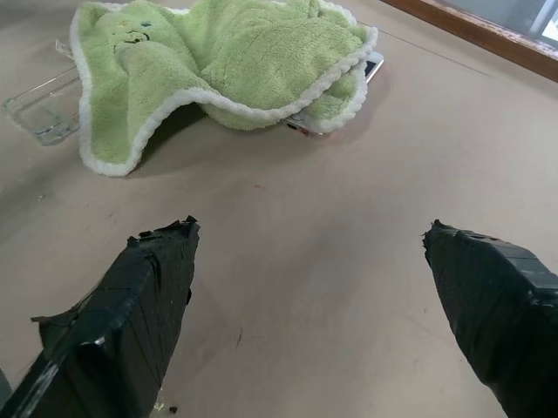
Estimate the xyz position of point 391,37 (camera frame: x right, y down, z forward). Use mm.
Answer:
(101, -149, 297)

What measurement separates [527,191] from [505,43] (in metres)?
0.137

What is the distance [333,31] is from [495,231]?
0.540 ft

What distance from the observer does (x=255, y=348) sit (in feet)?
0.540

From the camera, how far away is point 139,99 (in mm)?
223

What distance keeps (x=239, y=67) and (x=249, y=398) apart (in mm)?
196

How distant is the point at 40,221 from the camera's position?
212 millimetres

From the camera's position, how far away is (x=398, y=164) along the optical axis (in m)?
0.224

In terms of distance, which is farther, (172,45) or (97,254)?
(172,45)

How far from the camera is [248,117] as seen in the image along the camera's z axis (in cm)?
22.2

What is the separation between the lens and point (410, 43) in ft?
0.957

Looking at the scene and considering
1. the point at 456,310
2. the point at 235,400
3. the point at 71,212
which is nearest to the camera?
the point at 456,310

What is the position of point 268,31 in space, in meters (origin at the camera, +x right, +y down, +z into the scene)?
(-0.004, -0.118, 0.228)

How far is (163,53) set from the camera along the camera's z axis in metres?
0.231

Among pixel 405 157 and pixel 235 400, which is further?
pixel 405 157

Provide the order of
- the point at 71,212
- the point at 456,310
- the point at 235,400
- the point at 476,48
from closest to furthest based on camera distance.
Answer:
the point at 456,310
the point at 235,400
the point at 71,212
the point at 476,48

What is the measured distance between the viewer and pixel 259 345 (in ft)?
0.544

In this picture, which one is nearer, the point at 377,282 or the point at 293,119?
the point at 377,282

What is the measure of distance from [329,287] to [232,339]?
0.056m

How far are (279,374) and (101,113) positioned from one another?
0.212 m

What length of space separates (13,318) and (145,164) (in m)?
0.116

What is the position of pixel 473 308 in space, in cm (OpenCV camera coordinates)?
(4.5, 2.3, 7.8)

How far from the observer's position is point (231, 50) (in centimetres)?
23.3
